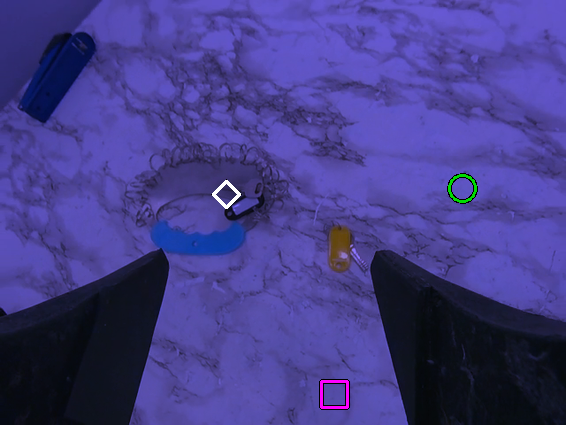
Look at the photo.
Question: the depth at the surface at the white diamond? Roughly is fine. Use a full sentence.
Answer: The surface at the white diamond is at a depth of 16 inches.

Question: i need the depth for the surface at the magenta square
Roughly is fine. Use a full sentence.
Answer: The camera sees the surface at the magenta square at a depth of 12 inches.

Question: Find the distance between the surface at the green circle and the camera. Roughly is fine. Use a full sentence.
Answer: From where the picture was taken, the surface at the green circle is about 14 inches away.

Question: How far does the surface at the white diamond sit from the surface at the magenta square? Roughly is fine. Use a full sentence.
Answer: A string stretched from the surface at the magenta square to the surface at the white diamond would measure 9 inches.

